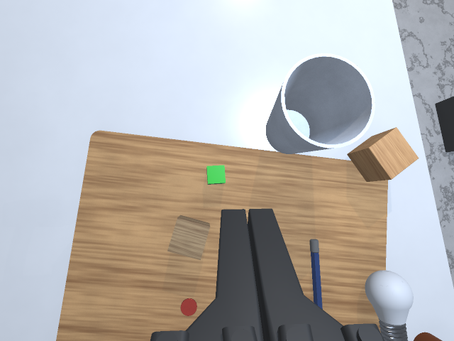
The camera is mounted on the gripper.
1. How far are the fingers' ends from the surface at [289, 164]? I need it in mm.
228 mm.
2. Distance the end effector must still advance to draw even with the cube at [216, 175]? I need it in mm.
163 mm.
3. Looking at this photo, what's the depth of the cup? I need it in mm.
277 mm.
